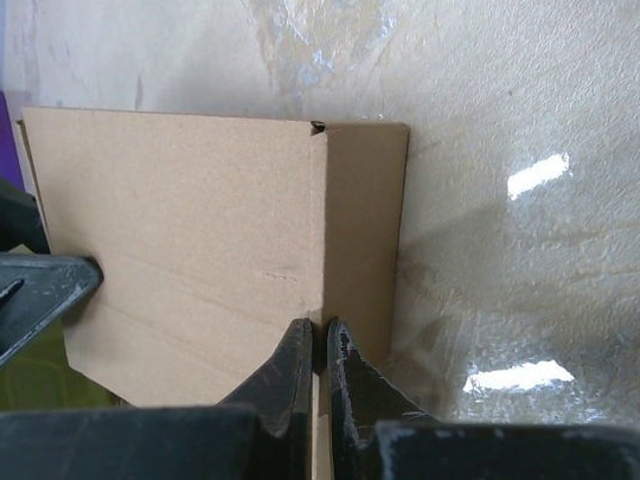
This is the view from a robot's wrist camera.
Input: After a 5 centimeters push forward along its pointing axis, is the end effector still shy of the paper box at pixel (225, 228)? Yes or no?
Output: No
Input: Horizontal alignment with the paper box requires moving which way, left or right? Use a full sentence.
Output: To line up with the paper box, the gripper must shift left.
